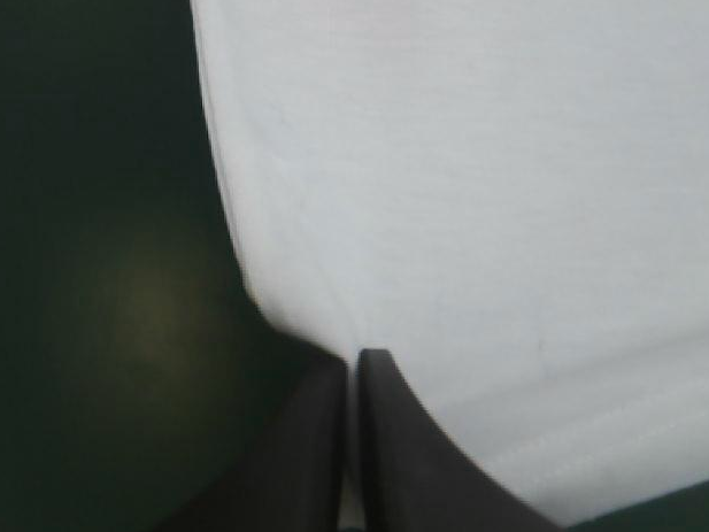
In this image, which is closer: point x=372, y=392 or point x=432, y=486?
Point x=432, y=486 is closer.
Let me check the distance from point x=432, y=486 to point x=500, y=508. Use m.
It's about 0.009 meters.
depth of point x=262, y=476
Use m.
Approximately 0.074 meters.
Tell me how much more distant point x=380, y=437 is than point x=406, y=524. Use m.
Around 0.022 meters, I think.
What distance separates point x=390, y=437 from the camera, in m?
0.084 meters, roughly.
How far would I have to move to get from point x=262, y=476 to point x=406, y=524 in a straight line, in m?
That's roughly 0.020 meters.
